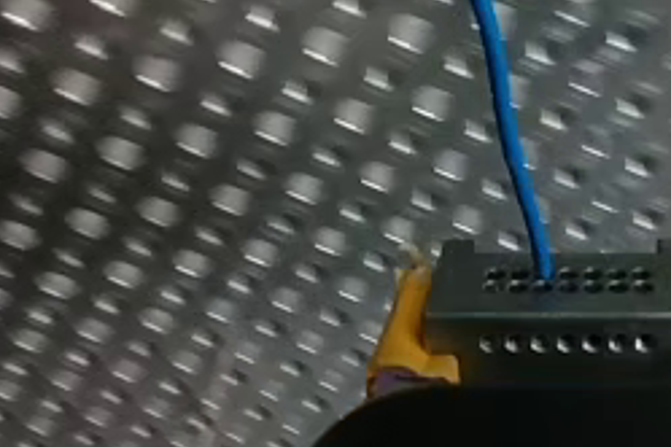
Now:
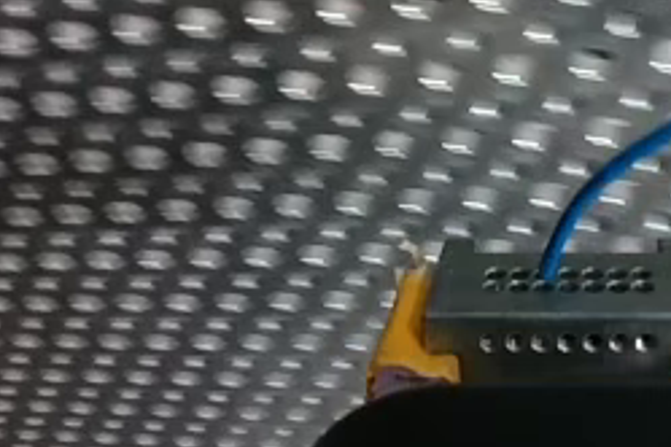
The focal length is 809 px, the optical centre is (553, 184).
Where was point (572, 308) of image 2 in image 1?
moved
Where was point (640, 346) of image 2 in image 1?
moved
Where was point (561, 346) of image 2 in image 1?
moved
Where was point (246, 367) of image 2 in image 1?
out of view
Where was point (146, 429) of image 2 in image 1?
out of view
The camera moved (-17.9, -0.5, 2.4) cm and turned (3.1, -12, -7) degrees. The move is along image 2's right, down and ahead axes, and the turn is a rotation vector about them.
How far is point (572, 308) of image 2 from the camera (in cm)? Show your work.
Same point in image 1: it moved, so can't triangulate
Depth: about 11.2 cm
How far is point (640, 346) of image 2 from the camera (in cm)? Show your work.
Same point in image 1: it moved, so can't triangulate
Depth: about 11.3 cm
